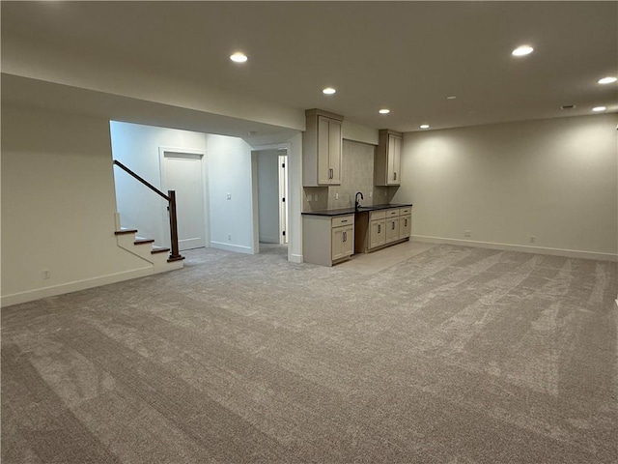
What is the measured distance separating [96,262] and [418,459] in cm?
457

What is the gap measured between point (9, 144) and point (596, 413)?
575 cm

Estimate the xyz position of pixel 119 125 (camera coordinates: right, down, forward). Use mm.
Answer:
(-3748, -2107, 6691)

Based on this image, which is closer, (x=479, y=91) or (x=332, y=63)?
(x=332, y=63)

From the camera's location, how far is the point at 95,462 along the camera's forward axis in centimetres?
169

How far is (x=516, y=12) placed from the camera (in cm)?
243

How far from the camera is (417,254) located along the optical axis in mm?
6598

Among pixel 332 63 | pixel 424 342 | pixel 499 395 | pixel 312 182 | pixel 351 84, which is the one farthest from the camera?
pixel 312 182

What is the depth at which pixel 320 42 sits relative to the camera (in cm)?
294

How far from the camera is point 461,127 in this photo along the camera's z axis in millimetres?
7305

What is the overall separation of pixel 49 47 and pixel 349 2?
8.61ft

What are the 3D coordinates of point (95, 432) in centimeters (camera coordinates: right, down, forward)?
(-119, 112, 189)

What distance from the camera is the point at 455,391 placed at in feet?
7.38

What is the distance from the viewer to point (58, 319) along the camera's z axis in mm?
3473

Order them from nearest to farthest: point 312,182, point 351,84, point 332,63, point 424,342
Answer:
point 424,342 < point 332,63 < point 351,84 < point 312,182

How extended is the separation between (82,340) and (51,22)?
259 centimetres

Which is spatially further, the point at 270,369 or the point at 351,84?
the point at 351,84

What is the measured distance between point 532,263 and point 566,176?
1892 mm

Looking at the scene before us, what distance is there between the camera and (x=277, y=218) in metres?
7.94

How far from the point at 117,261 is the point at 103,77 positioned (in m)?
2.57

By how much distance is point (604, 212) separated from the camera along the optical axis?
6.02m

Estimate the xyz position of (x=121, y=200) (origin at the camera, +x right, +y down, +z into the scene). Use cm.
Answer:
(-374, -62, 674)

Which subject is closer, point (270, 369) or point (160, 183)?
point (270, 369)
